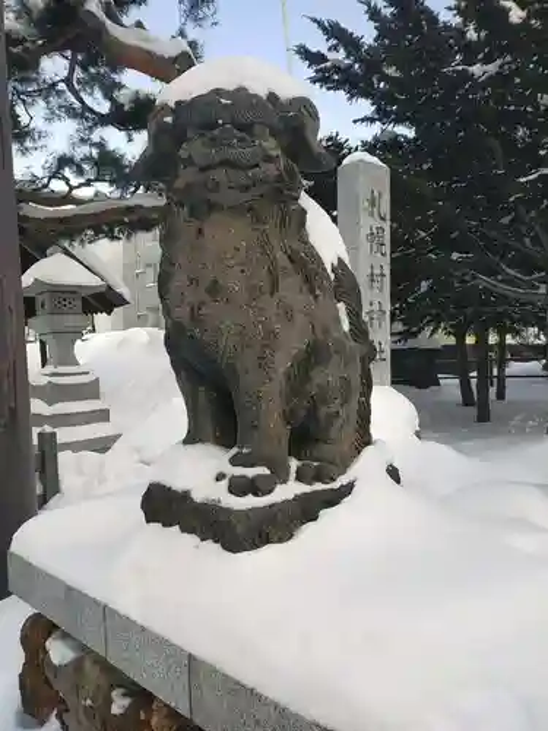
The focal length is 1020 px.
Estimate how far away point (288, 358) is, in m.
2.47
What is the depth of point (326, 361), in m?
2.56
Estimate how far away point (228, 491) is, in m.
2.44
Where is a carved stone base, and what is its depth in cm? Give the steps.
Pixel: (238, 519)
Edge pixels: (145, 516), (351, 491)
Apparent size = √((351 - 145)² + (516 - 491)²) = 208 px
Real size ≈ 49.2 cm
Depth = focal length · real size / apparent size = 1020 · 49.2 / 208 = 241.3 cm
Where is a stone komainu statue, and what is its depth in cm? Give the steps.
Pixel: (257, 287)
Edge pixels: (211, 91), (301, 480)
Apparent size = √((301 - 211)² + (480 - 91)²) = 399 px
Real size ≈ 96.3 cm
Depth = focal length · real size / apparent size = 1020 · 96.3 / 399 = 246.2 cm
